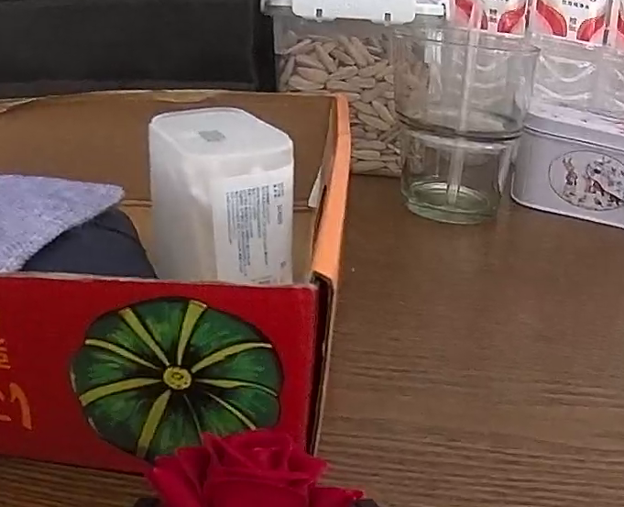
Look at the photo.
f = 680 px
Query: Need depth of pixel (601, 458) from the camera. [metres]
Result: 0.22 metres
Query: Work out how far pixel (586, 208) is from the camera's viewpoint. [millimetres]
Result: 425 millimetres
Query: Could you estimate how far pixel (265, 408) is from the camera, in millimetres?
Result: 181 millimetres
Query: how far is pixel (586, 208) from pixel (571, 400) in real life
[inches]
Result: 8 inches
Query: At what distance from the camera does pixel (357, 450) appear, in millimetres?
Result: 216 millimetres
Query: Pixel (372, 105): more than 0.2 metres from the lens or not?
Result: Yes
